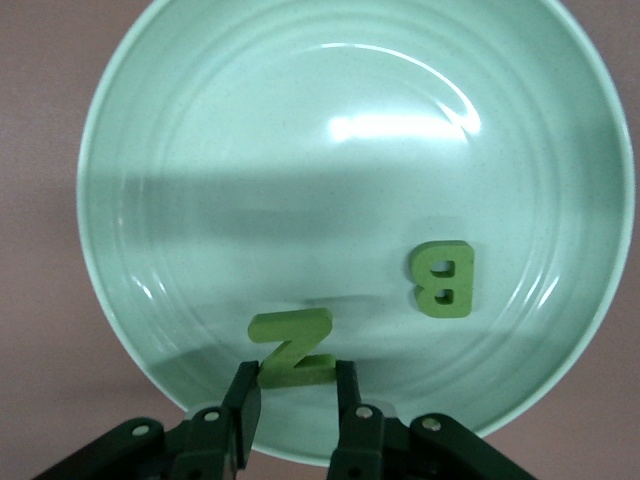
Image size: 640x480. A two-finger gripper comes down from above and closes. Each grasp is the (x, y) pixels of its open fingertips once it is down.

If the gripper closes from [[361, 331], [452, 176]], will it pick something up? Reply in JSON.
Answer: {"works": false, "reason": "slips"}

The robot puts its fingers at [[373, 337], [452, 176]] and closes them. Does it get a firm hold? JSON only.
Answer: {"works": false, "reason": "slips"}

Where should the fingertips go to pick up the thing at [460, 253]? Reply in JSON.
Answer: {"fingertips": [[399, 348], [486, 192]]}

